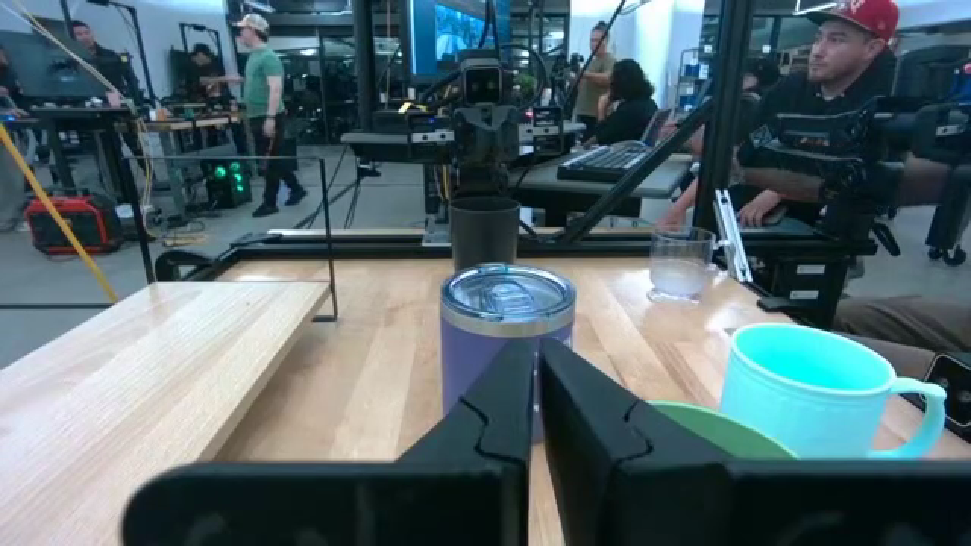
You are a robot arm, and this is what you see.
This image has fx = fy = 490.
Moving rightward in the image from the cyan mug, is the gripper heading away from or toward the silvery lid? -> away from
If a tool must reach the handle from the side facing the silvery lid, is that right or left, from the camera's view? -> left
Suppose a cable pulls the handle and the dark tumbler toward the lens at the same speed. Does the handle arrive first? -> yes
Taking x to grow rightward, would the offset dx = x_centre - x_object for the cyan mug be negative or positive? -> negative
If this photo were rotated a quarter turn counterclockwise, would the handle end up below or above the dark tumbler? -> above
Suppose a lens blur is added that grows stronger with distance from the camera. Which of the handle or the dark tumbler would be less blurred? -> the handle
